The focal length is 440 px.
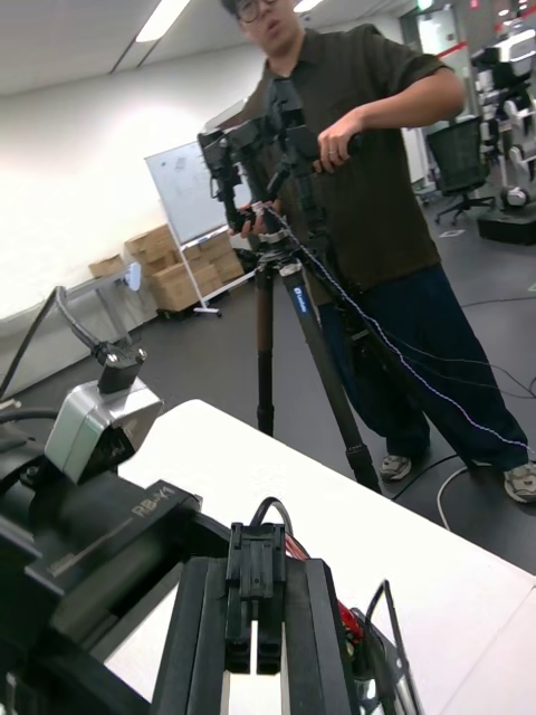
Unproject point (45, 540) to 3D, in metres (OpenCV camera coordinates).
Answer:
(-0.096, 0.081, 0.194)

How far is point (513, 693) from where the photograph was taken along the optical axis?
37.3cm

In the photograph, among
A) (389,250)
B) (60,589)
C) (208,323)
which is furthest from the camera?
(208,323)

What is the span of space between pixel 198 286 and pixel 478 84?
316.4 centimetres

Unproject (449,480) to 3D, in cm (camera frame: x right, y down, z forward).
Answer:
(67.0, 43.6, 155.9)

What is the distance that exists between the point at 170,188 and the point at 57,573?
14.583 ft

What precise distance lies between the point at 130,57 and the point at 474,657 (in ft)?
17.550

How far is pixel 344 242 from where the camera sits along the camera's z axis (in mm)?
1145

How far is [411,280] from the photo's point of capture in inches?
46.36

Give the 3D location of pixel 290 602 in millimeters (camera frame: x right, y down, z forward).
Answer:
(6, 53, 95)

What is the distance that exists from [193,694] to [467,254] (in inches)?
159.83

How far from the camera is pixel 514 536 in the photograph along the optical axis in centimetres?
128.7

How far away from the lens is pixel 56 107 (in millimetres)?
4190

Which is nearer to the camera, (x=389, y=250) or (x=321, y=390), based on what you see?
(x=389, y=250)

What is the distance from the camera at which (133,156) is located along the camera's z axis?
4.622 metres

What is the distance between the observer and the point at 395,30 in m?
5.481

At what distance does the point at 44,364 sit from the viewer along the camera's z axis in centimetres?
438.7

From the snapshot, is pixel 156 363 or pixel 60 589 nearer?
pixel 60 589

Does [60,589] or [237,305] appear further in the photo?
[237,305]

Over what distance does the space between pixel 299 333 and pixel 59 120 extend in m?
3.191

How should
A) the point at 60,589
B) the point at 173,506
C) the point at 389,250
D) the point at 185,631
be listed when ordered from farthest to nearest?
the point at 389,250, the point at 173,506, the point at 60,589, the point at 185,631

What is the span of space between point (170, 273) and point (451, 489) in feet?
12.841

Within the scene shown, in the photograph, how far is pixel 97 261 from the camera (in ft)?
14.758
